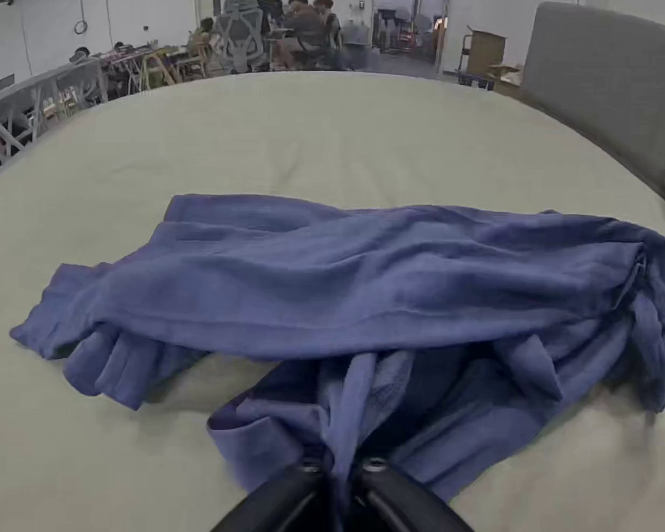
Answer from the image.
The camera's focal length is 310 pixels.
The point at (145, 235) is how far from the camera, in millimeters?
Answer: 246
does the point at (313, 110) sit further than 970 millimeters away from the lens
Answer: No
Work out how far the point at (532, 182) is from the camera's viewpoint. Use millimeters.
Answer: 375
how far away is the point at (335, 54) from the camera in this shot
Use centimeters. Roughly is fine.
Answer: 385
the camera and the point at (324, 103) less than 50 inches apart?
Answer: Yes
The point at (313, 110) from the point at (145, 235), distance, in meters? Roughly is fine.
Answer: 0.43
